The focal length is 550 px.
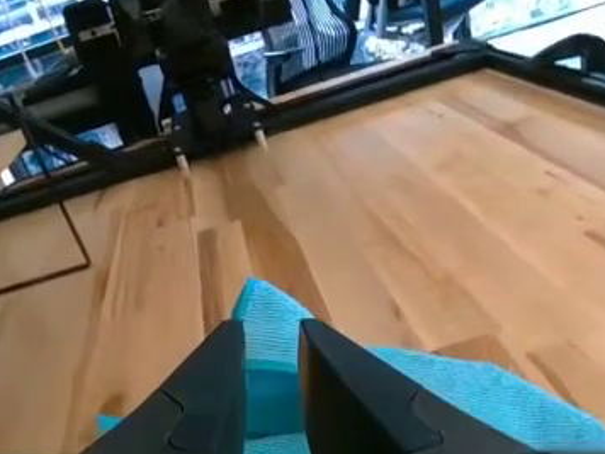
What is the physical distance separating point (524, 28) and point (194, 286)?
3.889 m

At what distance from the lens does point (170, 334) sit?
0.396 metres

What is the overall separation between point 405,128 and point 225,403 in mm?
621

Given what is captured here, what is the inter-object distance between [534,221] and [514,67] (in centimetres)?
37.0

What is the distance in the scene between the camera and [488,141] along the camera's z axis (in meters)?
0.572

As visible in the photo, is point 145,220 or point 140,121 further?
point 140,121

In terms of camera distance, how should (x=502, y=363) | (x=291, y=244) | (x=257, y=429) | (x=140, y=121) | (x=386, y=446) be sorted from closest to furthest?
(x=386, y=446) → (x=257, y=429) → (x=502, y=363) → (x=291, y=244) → (x=140, y=121)

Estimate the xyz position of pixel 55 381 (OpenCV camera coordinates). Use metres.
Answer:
(-0.179, 0.112, 0.375)

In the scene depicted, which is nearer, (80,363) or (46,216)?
(80,363)

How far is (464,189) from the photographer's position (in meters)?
0.495

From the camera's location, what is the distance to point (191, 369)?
0.078 m

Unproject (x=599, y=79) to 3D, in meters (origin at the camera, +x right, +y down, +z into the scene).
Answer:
(0.292, -0.147, 0.599)

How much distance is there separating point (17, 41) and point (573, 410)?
12.773 feet

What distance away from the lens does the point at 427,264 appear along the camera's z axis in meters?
0.405

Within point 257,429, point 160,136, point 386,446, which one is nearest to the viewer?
point 386,446

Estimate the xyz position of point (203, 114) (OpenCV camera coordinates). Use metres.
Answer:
(-0.132, -0.147, 0.717)

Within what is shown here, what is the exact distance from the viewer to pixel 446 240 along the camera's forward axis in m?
0.429

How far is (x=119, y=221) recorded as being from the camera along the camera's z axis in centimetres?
61.1

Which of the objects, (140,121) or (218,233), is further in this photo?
(140,121)

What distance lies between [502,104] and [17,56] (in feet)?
11.756

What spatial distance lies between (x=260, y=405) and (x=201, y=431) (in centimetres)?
19.7

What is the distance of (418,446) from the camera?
0.062 metres

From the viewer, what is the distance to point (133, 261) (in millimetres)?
512
